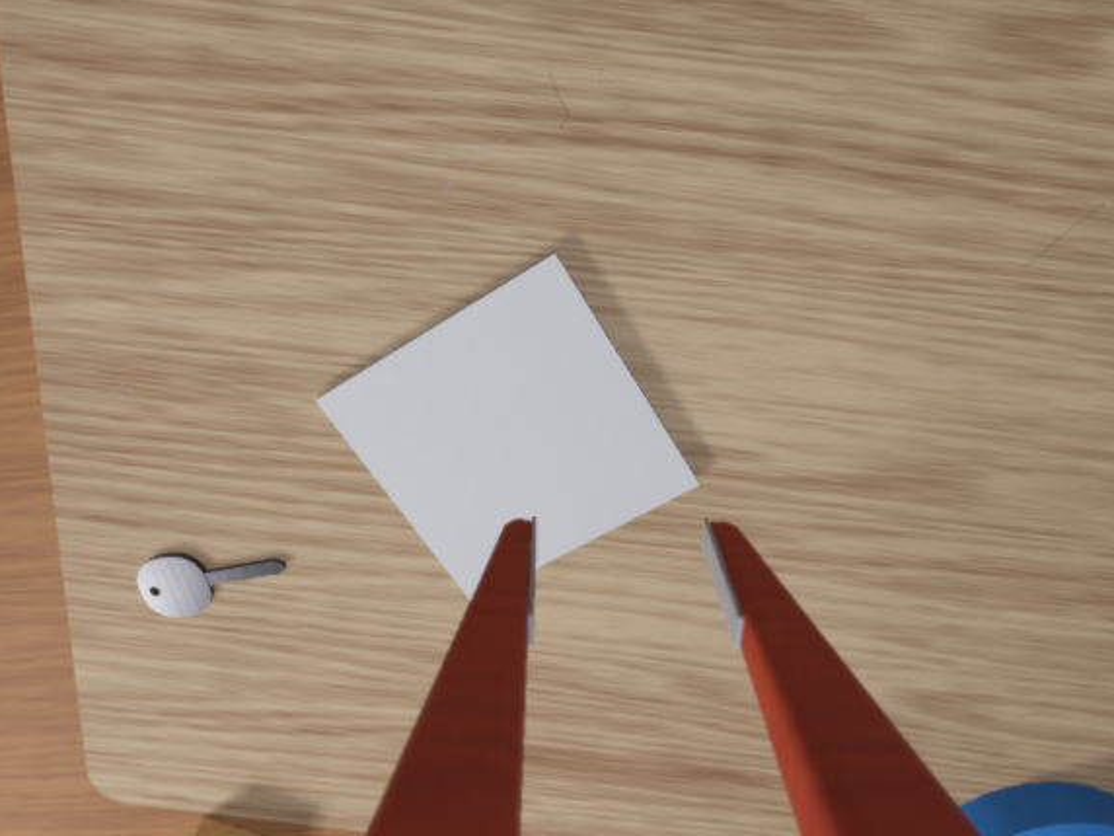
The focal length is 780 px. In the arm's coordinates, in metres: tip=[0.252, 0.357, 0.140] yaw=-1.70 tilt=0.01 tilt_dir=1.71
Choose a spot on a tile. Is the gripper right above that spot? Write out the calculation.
Tile: pixel (511, 425)
Where the gripper would land: (588, 297)
Error right in the picture ≈ -0.023 m
Error up in the picture ≈ -0.039 m
Picture right, in the arm's axes = (cos(yaw), sin(yaw)) = (cos(-1.70), sin(-1.70)) = (-0.129, -0.992)
Picture up, in the arm's axes = (-sin(yaw), cos(yaw)) = (0.992, -0.129)
Move = error right × picture right + error up × picture up = -0.023 × (-0.129, -0.992) + (-0.039) × (0.992, -0.129) = (-0.036, 0.028) m
New position = tip + move = (0.252, 0.357) + (-0.036, 0.028) = (0.216, 0.385) m
Length of the move = √((-0.036)² + 0.028²) = 0.046 m
Lined up (within 0.02 m)? 0.046 ≥ 0.02, so no
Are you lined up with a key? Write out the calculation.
Key: pixel (193, 581)
Where the gripper would land: (588, 297)
Error right in the picture ≈ -0.131 m
Error up in the picture ≈ -0.099 m
Picture right, in the arm's axes = (cos(yaw), sin(yaw)) = (cos(-1.70), sin(-1.70)) = (-0.129, -0.992)
Picture up, in the arm's axes = (-sin(yaw), cos(yaw)) = (0.992, -0.129)
Move = error right × picture right + error up × picture up = -0.131 × (-0.129, -0.992) + (-0.099) × (0.992, -0.129) = (-0.081, 0.143) m
New position = tip + move = (0.252, 0.357) + (-0.081, 0.143) = (0.171, 0.500) m
Length of the move = √((-0.081)² + 0.143²) = 0.164 m
Lined up (within 0.02 m)? 0.164 ≥ 0.02, so no
